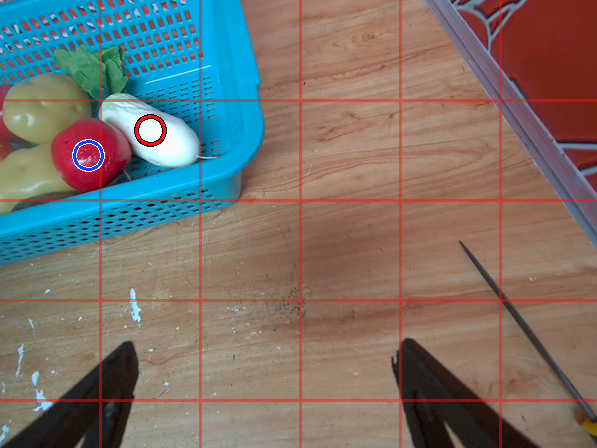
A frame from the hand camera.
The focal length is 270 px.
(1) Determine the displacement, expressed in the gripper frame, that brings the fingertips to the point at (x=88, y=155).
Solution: Approximately 6 inches to the left, 1 inch up and 6 inches forward.
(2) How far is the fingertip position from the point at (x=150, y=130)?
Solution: I'd put it at 9 inches.
